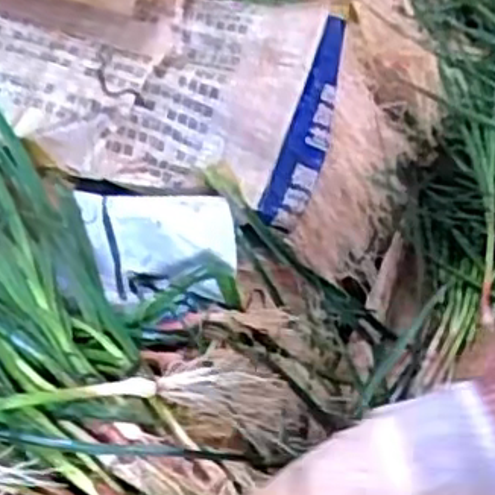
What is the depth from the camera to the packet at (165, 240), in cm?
67.8
